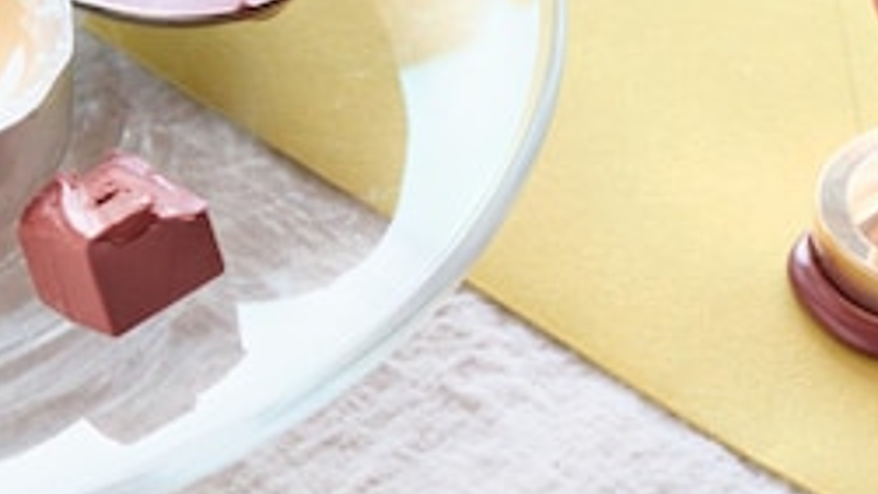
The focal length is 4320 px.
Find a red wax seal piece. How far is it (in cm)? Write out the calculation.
Position in the image: (117, 243)
Edge pixels: (22, 243), (215, 243)
Apparent size = 215 - 22 = 193 px
Real size ≈ 1.6 cm
Depth = focal length · real size / apparent size = 4320 · 1.6 / 193 = 35.8 cm
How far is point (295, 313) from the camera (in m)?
0.363
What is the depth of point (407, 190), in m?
0.376
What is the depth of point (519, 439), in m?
0.367
